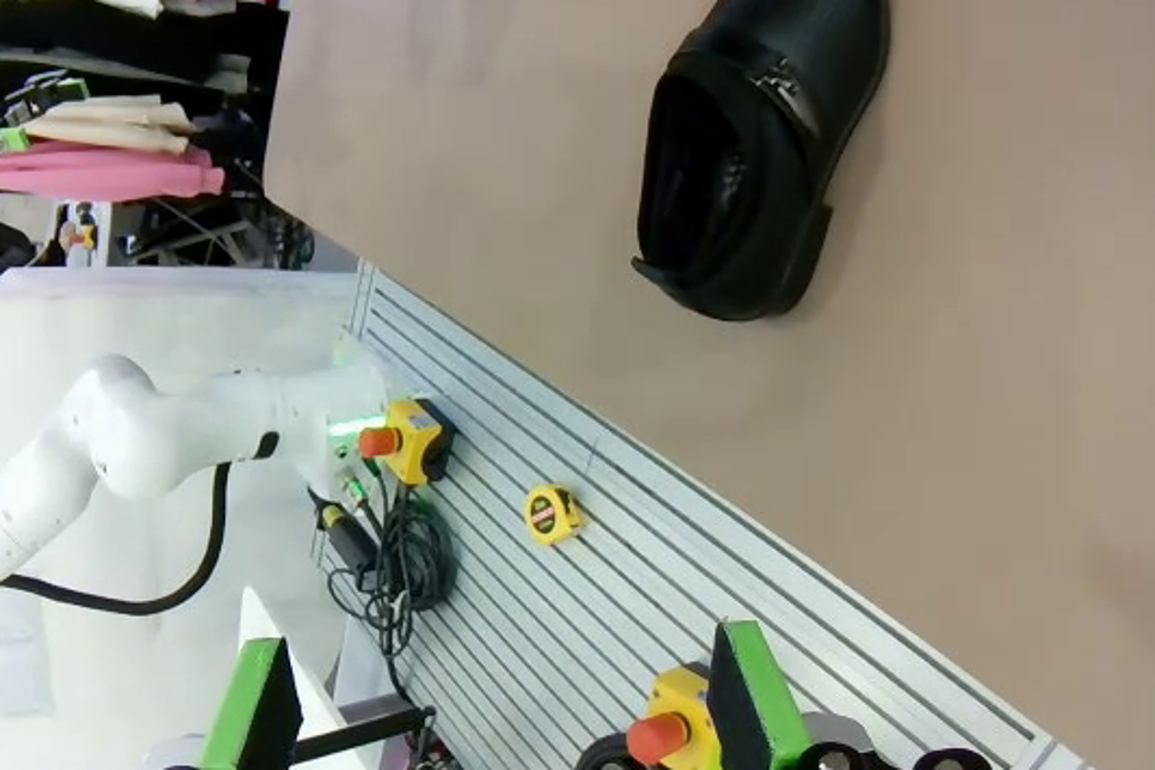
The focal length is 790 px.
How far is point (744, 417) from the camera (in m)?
0.46
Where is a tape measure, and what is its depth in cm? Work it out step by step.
Position in the image: (553, 515)
Endpoints: (542, 486), (565, 540)
Size in pixels = √((565 - 542)² + (540 - 486)²) = 59 px
Physical size ≈ 5.9 cm
Depth = focal length · physical size / size in pixels = 790 · 5.9 / 59 = 79.0 cm
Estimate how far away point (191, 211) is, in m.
3.40
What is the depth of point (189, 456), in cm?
89.4
